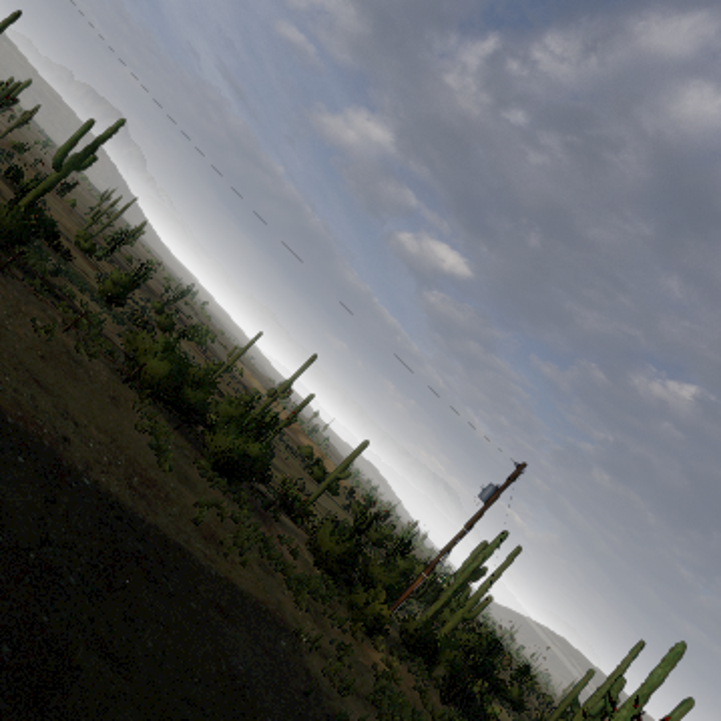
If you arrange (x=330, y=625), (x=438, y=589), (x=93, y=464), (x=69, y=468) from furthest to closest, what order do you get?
(x=438, y=589) > (x=330, y=625) > (x=93, y=464) > (x=69, y=468)

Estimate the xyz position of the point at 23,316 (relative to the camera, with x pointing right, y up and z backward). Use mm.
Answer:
(-8956, 1254, -16686)

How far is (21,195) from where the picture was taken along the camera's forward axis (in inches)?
1405

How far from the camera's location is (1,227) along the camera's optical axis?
20978 millimetres

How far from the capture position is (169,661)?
31.0ft

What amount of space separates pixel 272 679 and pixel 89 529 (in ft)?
15.7

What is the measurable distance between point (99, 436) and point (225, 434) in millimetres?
7888

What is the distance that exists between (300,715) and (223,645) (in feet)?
7.25

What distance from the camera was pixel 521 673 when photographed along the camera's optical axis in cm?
6975

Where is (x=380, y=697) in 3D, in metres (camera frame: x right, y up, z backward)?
(0.47, -9.05, -18.78)

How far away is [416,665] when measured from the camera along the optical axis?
82.3 ft

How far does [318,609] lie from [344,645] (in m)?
1.90

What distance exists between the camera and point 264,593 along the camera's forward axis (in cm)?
1665

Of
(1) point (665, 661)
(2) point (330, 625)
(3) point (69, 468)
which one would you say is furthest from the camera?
(1) point (665, 661)

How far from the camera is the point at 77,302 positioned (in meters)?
30.2

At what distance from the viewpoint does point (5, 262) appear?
1909 cm

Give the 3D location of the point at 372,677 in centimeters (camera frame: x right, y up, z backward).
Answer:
(27, -897, -1973)

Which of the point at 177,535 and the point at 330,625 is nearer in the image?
the point at 177,535

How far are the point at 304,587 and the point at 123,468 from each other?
7100mm

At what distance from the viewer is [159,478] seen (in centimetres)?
1630

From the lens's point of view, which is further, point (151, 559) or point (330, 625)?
point (330, 625)

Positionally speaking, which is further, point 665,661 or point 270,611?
point 665,661

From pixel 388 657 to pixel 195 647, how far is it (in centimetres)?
1429
